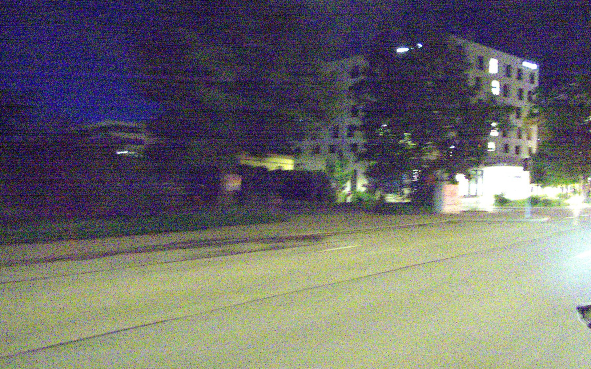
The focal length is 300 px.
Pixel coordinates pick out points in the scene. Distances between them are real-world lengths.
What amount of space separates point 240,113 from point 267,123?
1.01 m

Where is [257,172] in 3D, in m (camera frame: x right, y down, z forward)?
(-3.12, -1.04, 23.67)

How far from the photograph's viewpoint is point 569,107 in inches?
1223

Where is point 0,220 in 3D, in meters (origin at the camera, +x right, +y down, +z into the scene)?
(-7.07, 0.77, 7.21)

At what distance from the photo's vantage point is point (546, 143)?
29369 mm

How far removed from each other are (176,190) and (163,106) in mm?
2924

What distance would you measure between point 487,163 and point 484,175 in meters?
1.98

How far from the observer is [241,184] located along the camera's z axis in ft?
72.1

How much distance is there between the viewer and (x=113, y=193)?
28.4 ft

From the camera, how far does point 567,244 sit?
7844mm

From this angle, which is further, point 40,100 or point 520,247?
point 40,100

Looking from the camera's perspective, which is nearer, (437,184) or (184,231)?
(184,231)

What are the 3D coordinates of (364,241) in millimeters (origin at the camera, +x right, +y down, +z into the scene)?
(1700, 1358, 7746)

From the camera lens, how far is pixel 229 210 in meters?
10.3

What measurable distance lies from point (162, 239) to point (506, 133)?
52.1 m

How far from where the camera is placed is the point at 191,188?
1881 centimetres

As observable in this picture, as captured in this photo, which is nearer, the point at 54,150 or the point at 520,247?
the point at 520,247

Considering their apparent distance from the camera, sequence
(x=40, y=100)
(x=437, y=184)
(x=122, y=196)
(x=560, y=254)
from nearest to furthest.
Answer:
(x=560, y=254)
(x=122, y=196)
(x=437, y=184)
(x=40, y=100)

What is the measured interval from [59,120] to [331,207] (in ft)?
54.4

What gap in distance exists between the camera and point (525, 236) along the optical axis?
29.5 feet

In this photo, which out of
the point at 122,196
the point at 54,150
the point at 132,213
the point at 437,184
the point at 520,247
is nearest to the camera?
the point at 520,247

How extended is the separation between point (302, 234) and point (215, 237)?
2500 mm

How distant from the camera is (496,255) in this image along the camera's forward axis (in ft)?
21.1
